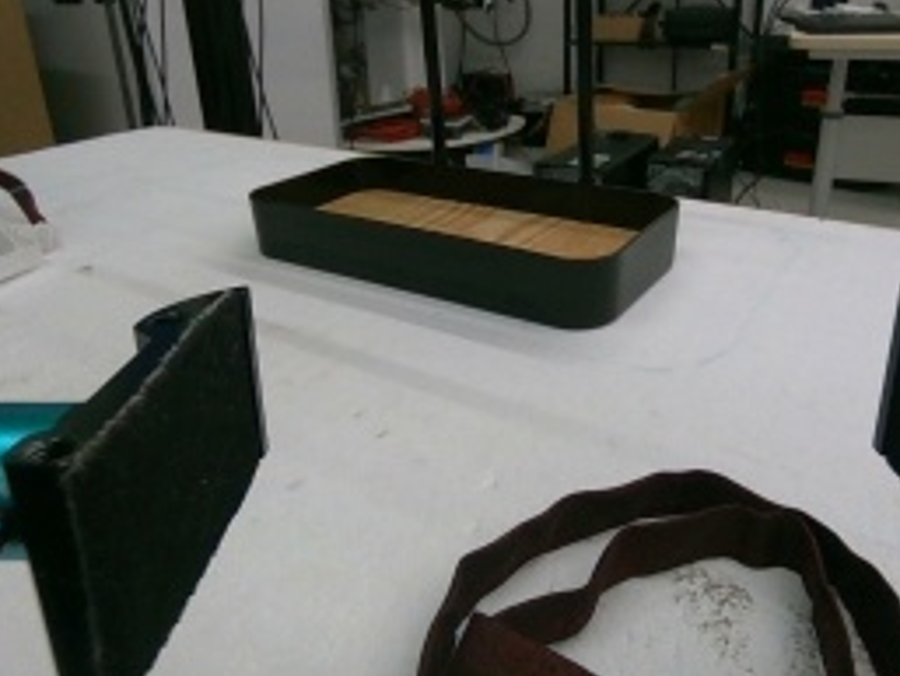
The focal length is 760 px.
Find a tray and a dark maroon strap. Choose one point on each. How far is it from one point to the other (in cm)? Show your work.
Tray: pixel (586, 236), depth ≈ 36.9 cm
Dark maroon strap: pixel (716, 520), depth ≈ 18.1 cm
Difference in the image plane ≈ 8.3 cm
Depth difference = 36.9 − 18.1 = 18.8 cm
Total distance = √(difference in the image plane² + depth difference²) = √(8.3² + 18.8²) = 20.6 cm
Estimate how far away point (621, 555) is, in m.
0.17
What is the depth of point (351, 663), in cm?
16.0
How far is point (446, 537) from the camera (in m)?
0.19
